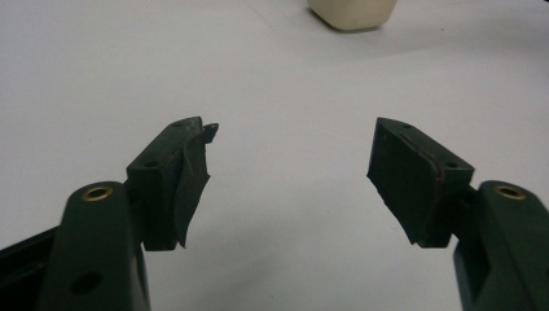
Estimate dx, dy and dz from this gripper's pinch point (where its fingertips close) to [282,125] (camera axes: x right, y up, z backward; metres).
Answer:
(0.001, 0.017, -0.092)

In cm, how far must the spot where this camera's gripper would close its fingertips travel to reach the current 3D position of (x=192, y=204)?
4.1

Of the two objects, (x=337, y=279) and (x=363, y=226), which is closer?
(x=337, y=279)

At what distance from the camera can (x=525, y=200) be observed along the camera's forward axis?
0.07 metres

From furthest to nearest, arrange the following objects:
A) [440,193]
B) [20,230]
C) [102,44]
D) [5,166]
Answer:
[102,44] → [5,166] → [20,230] → [440,193]

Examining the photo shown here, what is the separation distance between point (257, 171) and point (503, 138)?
203 mm

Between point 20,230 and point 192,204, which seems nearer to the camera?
point 192,204

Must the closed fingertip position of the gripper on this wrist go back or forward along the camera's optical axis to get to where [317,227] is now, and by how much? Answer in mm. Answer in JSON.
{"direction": "forward", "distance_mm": 43}

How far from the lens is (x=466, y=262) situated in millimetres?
70

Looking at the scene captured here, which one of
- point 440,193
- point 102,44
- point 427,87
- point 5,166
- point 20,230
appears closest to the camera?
point 440,193

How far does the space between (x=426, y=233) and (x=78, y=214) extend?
0.301 ft

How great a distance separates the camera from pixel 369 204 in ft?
0.54

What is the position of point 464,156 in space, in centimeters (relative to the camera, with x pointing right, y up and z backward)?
(13.8, 0.0, -20.3)

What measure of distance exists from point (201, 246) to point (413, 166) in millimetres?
102

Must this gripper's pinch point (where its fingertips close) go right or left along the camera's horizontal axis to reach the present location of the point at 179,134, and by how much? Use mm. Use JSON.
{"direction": "left", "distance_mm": 36}

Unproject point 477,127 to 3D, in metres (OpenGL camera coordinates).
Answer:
(0.165, 0.023, -0.228)

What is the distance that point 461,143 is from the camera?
0.21 metres

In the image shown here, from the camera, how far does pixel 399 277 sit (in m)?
0.14

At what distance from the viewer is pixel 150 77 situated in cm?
21.6

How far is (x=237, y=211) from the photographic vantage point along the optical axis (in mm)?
151

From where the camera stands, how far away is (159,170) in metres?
0.07

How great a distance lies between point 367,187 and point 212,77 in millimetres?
145

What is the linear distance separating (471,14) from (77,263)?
0.52m

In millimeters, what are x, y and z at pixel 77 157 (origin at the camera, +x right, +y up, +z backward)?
(-113, -1, -160)

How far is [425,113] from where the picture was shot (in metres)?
0.23

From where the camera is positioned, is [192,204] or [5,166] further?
[5,166]

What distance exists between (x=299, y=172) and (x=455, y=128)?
14.2cm
